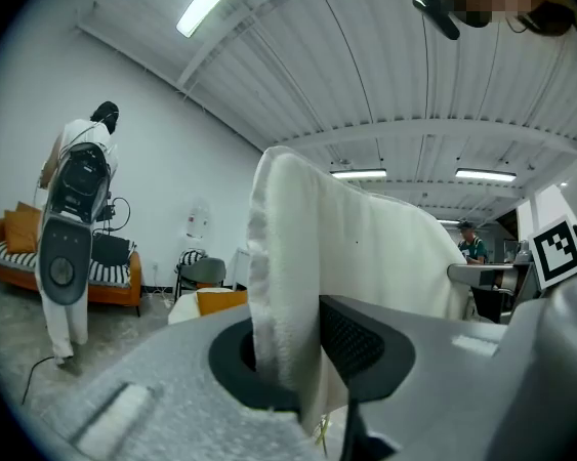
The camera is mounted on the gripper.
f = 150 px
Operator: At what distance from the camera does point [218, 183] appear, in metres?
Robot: about 2.300 metres
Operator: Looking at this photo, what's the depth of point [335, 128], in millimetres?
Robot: about 1970 millimetres
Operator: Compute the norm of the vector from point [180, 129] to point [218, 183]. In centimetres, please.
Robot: about 97.0 centimetres
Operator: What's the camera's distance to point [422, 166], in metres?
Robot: about 2.067 metres
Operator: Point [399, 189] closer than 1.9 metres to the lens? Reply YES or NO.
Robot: NO
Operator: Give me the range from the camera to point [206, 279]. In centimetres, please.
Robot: about 141.7 centimetres
